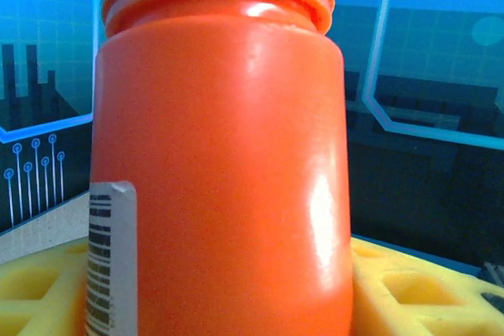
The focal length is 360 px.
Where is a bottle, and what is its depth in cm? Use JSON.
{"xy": [220, 142], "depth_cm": 5.1}
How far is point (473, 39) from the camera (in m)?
0.545
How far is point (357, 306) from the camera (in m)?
0.060
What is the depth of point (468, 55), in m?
0.551
